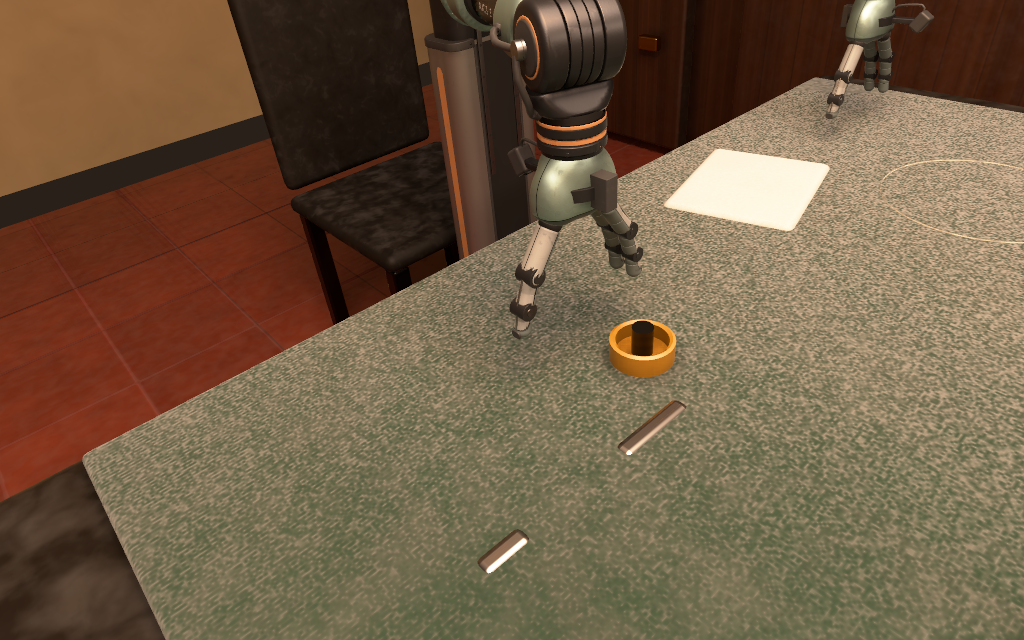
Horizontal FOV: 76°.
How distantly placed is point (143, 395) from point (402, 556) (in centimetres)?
182.4

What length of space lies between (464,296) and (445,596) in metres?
0.385

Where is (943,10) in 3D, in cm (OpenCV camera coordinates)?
(131.0, -93.9, 199.6)

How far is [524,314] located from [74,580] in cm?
43.2

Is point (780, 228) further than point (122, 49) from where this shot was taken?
No

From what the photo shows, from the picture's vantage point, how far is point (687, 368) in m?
0.652

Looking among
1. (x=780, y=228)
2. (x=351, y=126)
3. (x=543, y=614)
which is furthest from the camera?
(x=351, y=126)

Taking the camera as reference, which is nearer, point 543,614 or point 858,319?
point 543,614

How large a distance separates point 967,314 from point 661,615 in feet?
1.579

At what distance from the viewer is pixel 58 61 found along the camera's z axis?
333.0 centimetres

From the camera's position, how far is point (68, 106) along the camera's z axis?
343.3cm

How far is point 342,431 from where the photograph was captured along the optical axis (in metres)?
0.622

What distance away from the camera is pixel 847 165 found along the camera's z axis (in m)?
0.979

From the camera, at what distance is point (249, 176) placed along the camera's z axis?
10.904ft

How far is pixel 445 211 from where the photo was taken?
5.783ft

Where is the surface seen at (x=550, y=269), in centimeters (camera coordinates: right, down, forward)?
(4.8, -6.3, 81.9)

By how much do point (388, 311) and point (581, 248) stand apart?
0.859 feet

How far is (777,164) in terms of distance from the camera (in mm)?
989

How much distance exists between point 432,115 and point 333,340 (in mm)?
3324

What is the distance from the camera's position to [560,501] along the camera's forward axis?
0.536 meters

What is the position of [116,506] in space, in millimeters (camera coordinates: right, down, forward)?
(-344, 162, 572)

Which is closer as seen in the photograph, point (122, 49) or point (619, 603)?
point (619, 603)

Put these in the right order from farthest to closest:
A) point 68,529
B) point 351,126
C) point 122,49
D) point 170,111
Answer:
point 170,111 > point 122,49 > point 351,126 > point 68,529
